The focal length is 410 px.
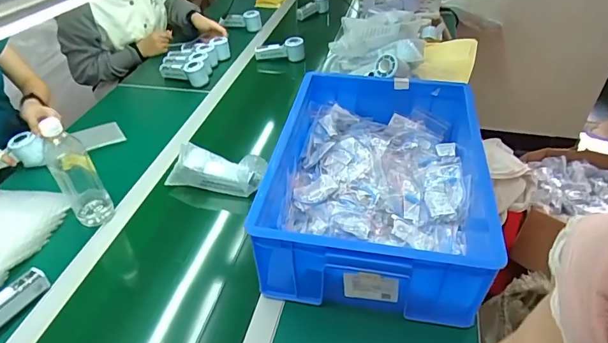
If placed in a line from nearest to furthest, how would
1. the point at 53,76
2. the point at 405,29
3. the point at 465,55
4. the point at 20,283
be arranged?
the point at 20,283
the point at 405,29
the point at 465,55
the point at 53,76

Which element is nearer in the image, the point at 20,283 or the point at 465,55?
the point at 20,283

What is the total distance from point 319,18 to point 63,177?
1.143 metres

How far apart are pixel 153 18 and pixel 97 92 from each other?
1.179 feet

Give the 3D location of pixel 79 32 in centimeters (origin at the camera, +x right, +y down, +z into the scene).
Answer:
(-65.9, -40.8, 122.4)

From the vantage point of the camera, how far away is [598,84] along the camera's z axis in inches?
71.02

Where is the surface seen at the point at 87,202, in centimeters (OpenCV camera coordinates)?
(-41.0, 5.9, 79.6)

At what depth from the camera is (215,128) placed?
161.7 cm

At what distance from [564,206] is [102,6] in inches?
59.32

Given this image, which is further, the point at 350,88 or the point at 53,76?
the point at 53,76

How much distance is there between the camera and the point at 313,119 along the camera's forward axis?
87.6 centimetres

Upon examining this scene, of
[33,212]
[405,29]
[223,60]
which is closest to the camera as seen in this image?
[33,212]

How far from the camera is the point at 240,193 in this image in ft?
2.797

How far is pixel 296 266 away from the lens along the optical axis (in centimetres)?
61.2

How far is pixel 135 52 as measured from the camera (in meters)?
1.340

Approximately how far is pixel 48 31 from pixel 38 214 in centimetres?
106.0

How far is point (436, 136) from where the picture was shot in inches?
34.88

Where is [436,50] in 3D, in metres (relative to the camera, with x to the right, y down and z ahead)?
(0.373, -0.341, 1.152)

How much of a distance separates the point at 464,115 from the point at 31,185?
0.975m

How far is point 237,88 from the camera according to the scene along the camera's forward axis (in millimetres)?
1443

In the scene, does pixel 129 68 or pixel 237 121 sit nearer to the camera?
pixel 129 68

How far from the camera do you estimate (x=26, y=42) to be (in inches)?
61.05

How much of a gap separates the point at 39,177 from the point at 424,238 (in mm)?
850
